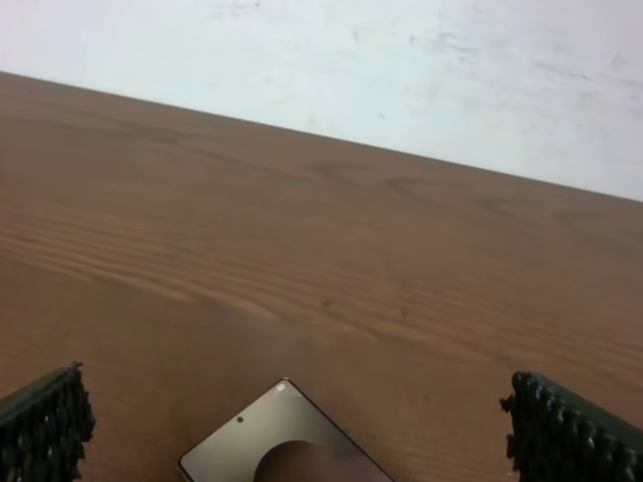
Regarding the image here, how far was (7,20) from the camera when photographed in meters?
0.562

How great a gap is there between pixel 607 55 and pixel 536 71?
7.9 cm

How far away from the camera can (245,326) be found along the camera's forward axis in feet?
0.998

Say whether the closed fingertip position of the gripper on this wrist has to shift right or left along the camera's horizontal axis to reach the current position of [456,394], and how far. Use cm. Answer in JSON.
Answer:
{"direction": "right", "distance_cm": 9.3}

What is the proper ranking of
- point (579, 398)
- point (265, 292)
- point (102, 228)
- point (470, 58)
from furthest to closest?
point (470, 58) > point (102, 228) > point (265, 292) > point (579, 398)

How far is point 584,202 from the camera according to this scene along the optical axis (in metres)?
0.584

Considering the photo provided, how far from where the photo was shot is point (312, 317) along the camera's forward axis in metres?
0.322

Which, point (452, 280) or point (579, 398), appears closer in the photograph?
point (579, 398)

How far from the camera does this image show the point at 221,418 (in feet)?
0.806

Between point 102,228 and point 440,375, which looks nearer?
point 440,375

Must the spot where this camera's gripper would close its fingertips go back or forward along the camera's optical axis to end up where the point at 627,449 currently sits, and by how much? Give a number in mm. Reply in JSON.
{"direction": "back", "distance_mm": 30}

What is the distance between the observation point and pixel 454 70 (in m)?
0.549

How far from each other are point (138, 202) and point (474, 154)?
1.453 ft

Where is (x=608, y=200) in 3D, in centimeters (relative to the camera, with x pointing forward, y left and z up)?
(60.3, -39.4, 5.6)

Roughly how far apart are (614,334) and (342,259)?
0.238 meters

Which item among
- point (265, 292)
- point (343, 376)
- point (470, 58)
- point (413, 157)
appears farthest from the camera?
point (413, 157)

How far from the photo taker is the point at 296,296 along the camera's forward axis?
33.8 centimetres

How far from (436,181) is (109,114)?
0.422 metres

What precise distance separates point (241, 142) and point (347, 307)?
29.4 cm

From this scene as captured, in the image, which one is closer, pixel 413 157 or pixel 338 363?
pixel 338 363

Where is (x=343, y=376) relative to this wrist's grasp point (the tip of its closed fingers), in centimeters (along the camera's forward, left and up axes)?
(19.0, -1.8, -5.5)

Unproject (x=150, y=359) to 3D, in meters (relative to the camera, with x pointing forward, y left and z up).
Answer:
(0.268, 0.107, -0.074)

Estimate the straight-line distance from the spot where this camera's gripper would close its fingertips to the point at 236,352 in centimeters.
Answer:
20.1

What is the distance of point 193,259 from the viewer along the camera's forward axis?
35.0 cm

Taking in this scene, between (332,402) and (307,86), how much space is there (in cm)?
43.3

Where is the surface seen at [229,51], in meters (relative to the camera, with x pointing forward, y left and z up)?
(0.559, 0.119, 0.246)

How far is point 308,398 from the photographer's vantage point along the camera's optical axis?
255 millimetres
